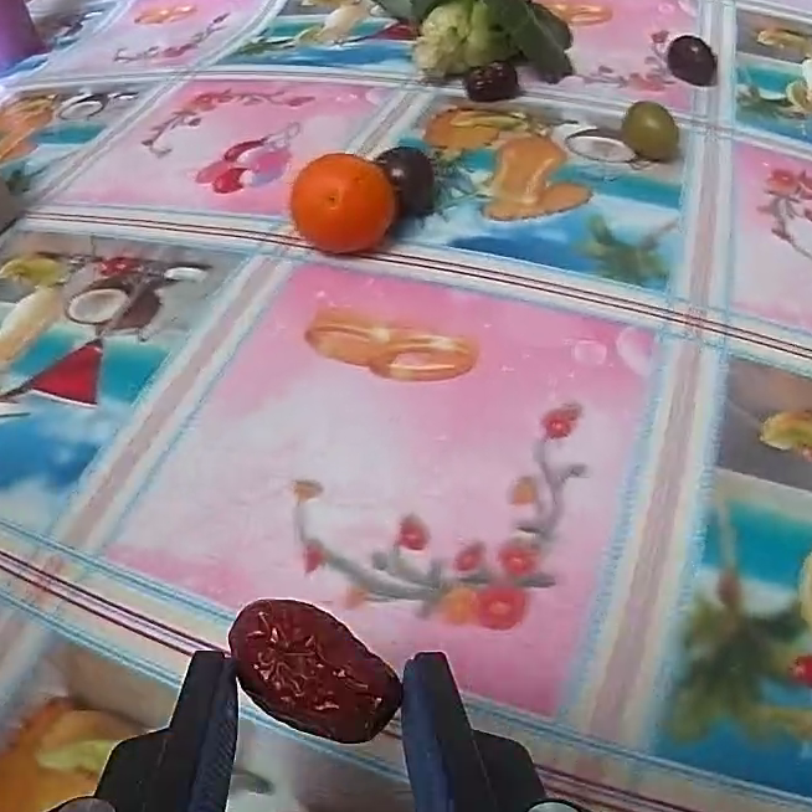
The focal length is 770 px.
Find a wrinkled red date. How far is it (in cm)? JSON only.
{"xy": [304, 669], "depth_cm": 11.9}
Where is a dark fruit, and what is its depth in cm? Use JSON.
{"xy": [409, 171], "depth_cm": 25.7}
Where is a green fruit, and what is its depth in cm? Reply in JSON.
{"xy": [649, 126], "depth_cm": 26.6}
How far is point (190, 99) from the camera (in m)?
0.37
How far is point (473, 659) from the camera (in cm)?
16.6
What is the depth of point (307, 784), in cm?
15.4
